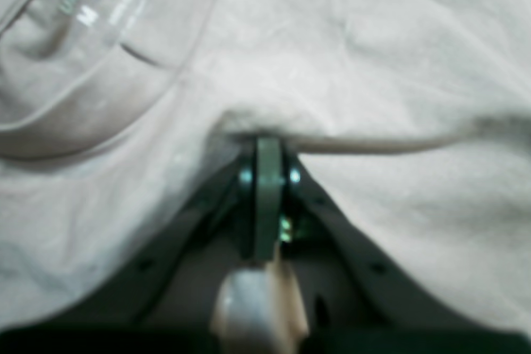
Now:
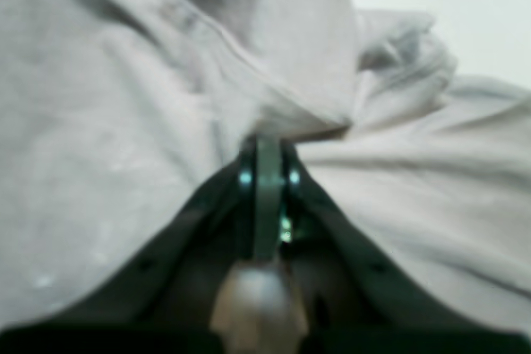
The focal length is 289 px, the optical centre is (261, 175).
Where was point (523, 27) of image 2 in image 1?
out of view
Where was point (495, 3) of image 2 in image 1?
out of view
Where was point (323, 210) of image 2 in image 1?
on the gripper
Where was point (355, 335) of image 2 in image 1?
on the gripper
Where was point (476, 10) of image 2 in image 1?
out of view
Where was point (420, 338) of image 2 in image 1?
on the gripper
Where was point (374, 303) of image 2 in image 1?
on the gripper
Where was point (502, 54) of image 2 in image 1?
out of view
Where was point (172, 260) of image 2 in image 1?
on the gripper
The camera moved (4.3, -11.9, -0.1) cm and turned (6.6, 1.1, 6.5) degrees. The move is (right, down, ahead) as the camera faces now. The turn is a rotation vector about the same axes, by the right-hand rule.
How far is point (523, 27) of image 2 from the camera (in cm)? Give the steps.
Same point in image 1: out of view, so can't triangulate
Estimated depth ≈ 14.4 cm
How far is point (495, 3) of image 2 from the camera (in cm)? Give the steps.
Same point in image 1: out of view, so can't triangulate
Estimated depth ≈ 14.2 cm
